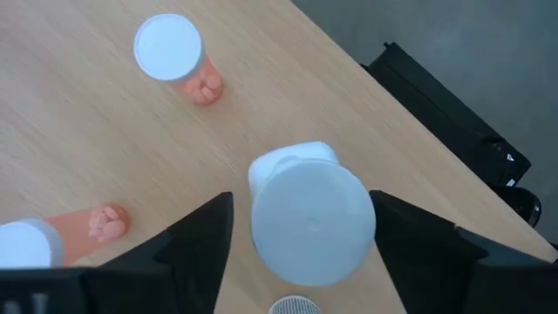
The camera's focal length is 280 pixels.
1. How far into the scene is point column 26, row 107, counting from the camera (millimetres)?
about 162 mm
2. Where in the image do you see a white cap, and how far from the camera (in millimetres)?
column 313, row 221, 86 mm
